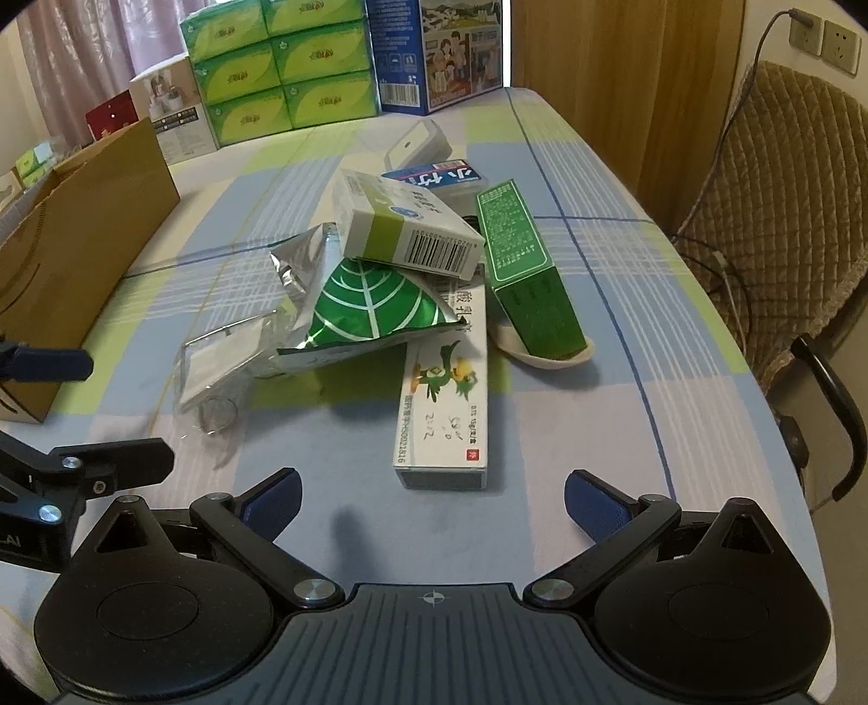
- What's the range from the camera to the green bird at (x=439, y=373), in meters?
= 0.189
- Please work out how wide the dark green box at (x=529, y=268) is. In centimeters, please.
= 3.0
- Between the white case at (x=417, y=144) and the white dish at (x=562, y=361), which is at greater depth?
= white case
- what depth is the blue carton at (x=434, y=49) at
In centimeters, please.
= 42.3
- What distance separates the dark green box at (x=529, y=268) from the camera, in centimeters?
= 17.4
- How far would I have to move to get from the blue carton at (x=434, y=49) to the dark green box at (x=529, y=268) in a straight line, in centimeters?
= 47.1
